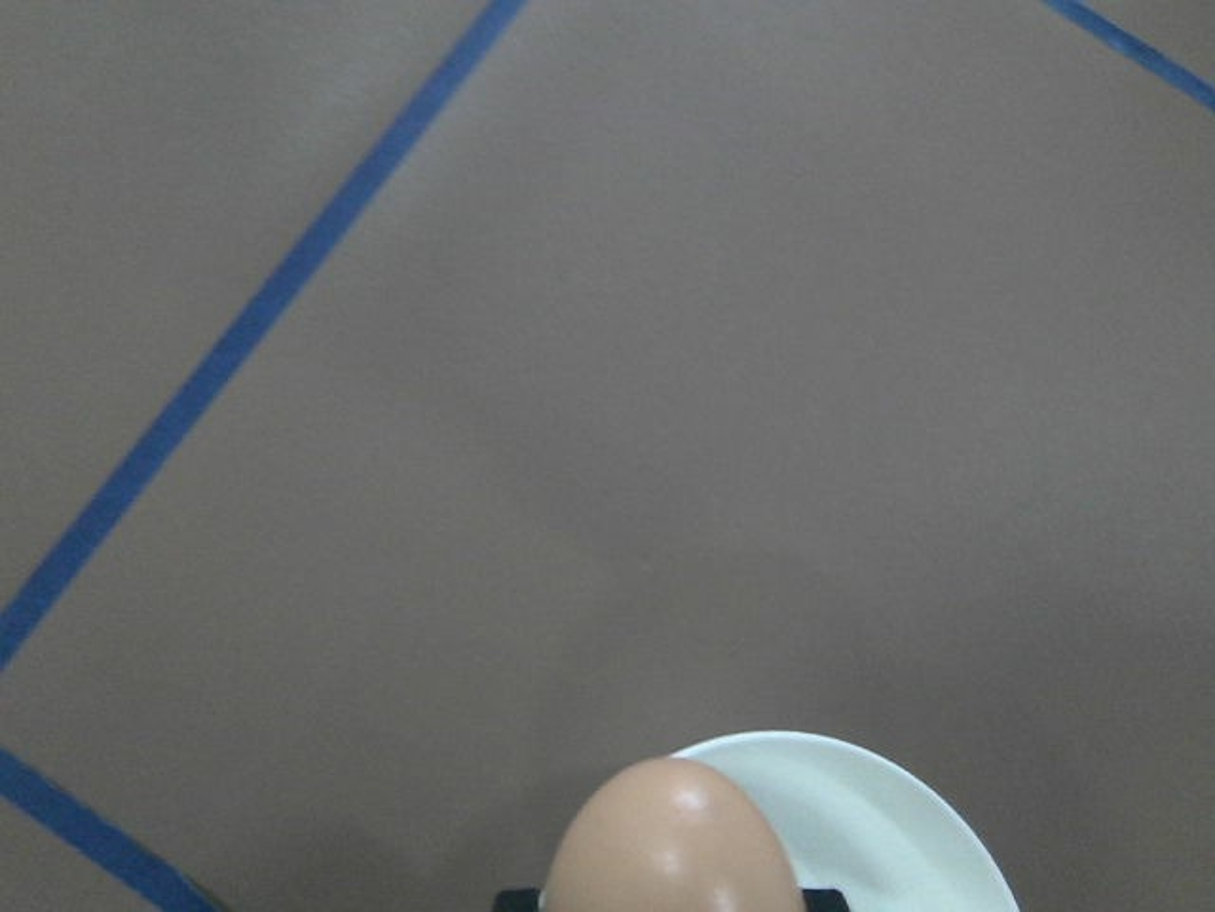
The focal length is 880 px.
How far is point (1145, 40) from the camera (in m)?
0.31
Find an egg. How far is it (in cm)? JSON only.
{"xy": [669, 836], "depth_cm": 14.3}
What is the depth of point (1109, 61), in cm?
30.9
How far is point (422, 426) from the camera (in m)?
0.25
